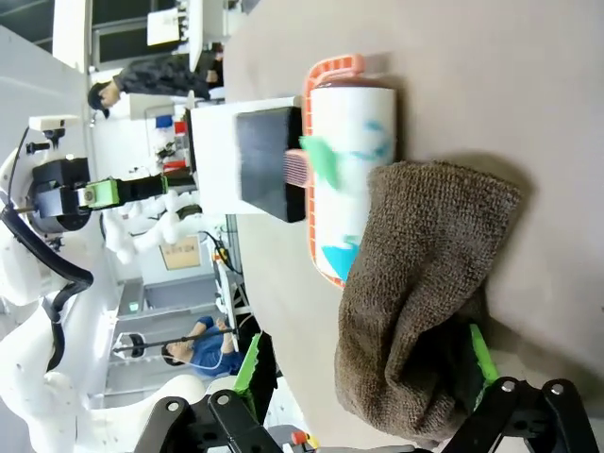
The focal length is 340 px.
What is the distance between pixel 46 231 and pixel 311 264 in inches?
11.86

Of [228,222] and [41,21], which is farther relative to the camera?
[41,21]

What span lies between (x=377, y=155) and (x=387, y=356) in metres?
0.090

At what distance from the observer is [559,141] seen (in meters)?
0.084

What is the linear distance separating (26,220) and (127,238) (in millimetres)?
1731

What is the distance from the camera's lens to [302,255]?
1.141ft

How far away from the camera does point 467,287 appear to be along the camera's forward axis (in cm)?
11.5

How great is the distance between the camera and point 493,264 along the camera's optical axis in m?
0.120

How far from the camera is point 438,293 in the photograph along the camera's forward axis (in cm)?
11.8

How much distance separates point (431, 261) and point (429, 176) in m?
0.031

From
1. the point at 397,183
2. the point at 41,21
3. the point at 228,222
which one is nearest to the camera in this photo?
the point at 397,183

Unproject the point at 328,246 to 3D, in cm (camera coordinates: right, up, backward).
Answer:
(1.7, -0.5, -17.8)

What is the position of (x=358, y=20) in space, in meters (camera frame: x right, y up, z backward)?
(0.037, 0.130, -0.177)

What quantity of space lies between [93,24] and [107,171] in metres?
2.435

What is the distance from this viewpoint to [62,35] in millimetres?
3548

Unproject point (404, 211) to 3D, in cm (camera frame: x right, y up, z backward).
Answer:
(3.9, 0.9, -12.0)

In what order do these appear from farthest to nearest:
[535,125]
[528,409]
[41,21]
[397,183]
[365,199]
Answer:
[41,21] → [365,199] → [397,183] → [535,125] → [528,409]

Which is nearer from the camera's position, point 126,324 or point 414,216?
point 414,216

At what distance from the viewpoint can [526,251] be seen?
10.4 centimetres

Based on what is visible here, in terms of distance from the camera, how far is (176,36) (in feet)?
12.056

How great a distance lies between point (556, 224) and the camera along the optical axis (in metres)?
0.091

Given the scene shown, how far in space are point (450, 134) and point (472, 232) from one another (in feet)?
0.157

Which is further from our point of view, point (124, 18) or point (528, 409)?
point (124, 18)
